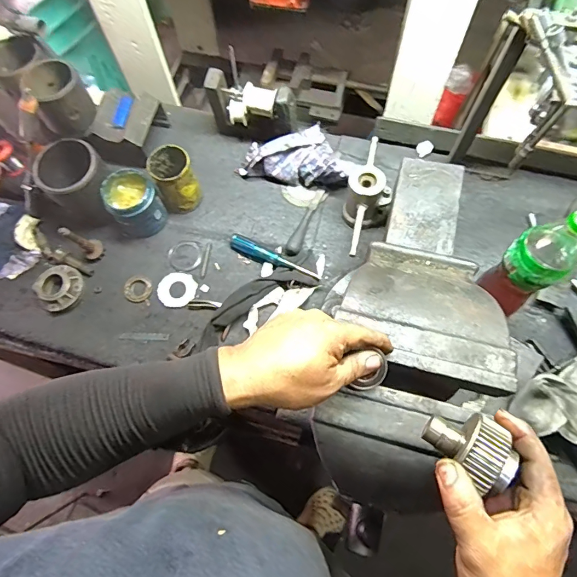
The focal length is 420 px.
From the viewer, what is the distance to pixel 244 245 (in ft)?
2.573

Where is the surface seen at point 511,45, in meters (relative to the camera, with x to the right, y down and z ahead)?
(0.314, -0.343, 0.587)

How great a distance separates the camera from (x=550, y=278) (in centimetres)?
56.5

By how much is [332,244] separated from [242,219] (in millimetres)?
184

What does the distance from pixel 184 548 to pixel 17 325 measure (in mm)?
648

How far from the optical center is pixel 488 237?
787mm

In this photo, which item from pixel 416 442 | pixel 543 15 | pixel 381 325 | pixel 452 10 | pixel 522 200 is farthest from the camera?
pixel 522 200

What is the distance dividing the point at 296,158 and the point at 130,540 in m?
0.680

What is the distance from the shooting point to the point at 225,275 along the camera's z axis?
787mm

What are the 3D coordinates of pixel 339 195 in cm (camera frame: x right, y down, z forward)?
(10.4, -19.0, 84.8)

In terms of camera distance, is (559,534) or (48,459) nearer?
(559,534)

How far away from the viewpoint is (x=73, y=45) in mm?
1135

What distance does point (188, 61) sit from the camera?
1.322 meters

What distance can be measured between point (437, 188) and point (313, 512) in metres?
1.086

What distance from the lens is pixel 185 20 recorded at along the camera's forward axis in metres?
1.217

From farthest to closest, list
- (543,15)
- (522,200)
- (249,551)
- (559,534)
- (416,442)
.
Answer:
1. (522,200)
2. (543,15)
3. (416,442)
4. (249,551)
5. (559,534)

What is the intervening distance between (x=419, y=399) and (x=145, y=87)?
0.983 metres

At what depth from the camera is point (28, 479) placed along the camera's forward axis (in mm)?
343

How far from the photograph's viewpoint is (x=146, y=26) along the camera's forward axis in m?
0.906

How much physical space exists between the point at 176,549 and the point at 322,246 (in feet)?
1.908

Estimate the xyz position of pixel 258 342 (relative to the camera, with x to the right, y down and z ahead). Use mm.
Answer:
(-28, 50, 389)

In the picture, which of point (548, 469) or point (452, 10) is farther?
point (452, 10)

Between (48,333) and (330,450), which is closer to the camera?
(330,450)
